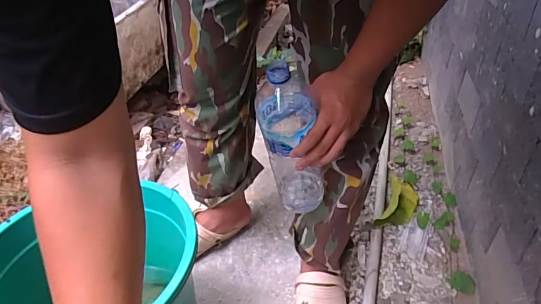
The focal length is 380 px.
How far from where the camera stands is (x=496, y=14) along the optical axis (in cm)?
83.4

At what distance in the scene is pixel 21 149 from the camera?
125.7 cm

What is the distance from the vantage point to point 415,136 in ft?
4.171

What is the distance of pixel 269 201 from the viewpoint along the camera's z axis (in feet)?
3.691

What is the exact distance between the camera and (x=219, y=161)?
82.8 centimetres

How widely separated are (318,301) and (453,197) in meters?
0.517

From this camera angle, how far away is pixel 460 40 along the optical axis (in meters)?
1.106

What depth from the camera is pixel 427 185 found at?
1.092 metres

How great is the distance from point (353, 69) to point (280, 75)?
0.110 m

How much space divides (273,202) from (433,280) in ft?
1.552

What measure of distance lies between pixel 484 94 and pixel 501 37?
0.457 ft

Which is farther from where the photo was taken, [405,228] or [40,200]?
[405,228]

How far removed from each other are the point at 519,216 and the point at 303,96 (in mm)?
454

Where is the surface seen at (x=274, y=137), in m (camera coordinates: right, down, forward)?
(0.006, -0.021, 0.544)

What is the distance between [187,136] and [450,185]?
757 mm

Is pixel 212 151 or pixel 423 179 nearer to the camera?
pixel 212 151

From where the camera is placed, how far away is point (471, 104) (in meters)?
0.962

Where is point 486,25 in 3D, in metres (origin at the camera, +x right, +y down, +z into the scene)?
(0.535, -0.311, 0.890)

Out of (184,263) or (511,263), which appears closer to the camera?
(184,263)

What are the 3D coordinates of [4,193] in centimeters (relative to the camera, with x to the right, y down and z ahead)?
(-74.8, 11.6, 110.9)

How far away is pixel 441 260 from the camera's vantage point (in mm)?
896

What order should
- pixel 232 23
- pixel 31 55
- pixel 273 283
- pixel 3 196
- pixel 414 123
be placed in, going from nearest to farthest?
1. pixel 31 55
2. pixel 232 23
3. pixel 273 283
4. pixel 3 196
5. pixel 414 123

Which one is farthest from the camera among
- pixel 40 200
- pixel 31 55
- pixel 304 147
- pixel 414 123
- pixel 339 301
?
pixel 414 123
